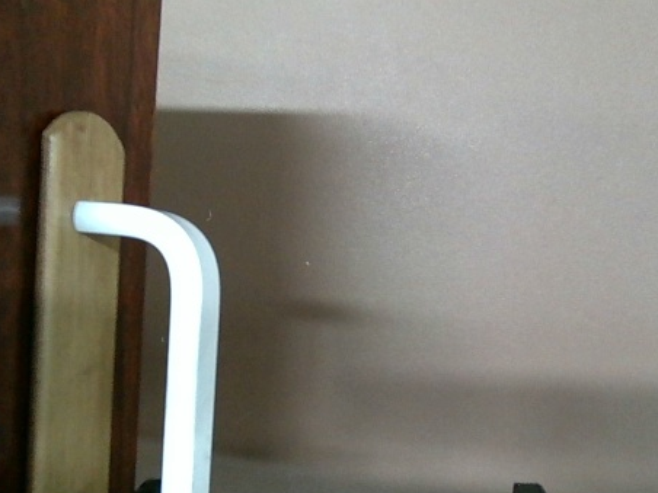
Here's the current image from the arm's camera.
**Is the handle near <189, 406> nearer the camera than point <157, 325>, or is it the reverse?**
The handle near <189, 406>

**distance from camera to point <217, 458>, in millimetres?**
About 287 mm

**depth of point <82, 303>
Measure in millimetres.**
About 151 mm

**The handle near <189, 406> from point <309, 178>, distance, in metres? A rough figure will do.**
About 0.16 m

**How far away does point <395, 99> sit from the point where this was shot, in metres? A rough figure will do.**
About 0.27 m

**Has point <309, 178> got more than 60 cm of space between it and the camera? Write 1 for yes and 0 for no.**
0

